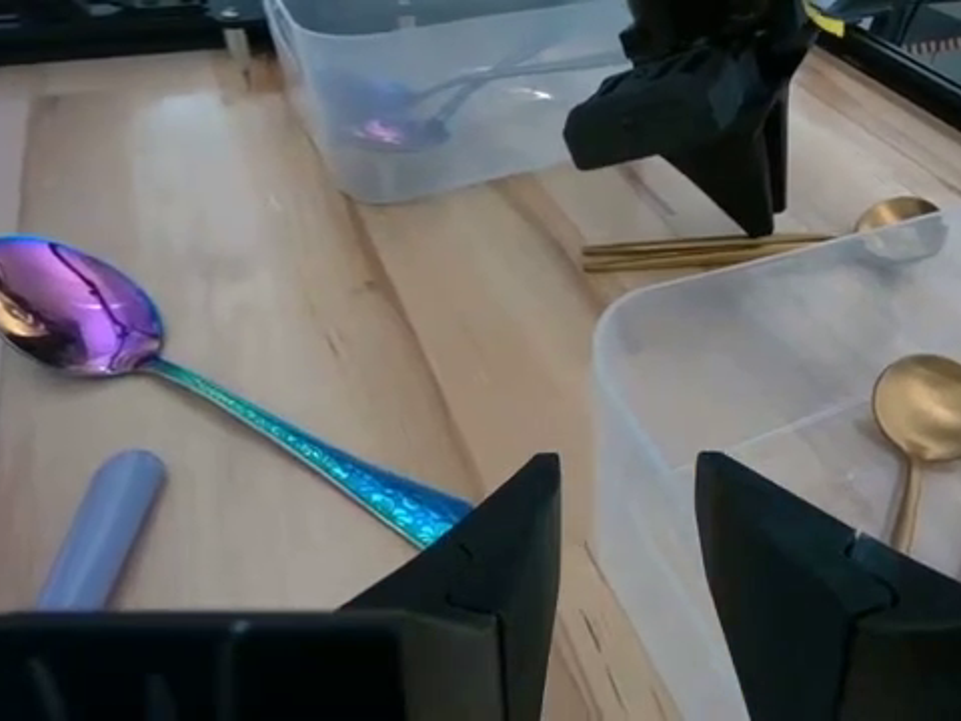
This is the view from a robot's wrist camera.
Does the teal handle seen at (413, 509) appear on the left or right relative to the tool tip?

That's left.

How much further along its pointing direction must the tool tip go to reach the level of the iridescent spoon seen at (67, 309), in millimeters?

About 113mm, forward only.

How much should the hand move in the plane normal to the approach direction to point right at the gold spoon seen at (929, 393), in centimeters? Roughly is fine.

Move 11cm right and 3cm down.

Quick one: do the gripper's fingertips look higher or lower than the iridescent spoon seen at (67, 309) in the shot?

In the shot, the gripper's fingertips appear lower than the iridescent spoon seen at (67, 309).

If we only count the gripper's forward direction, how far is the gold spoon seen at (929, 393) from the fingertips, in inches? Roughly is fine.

About 4in, forward only.

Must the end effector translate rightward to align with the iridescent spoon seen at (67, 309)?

nope

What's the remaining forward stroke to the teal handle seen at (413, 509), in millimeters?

Estimated 76mm.

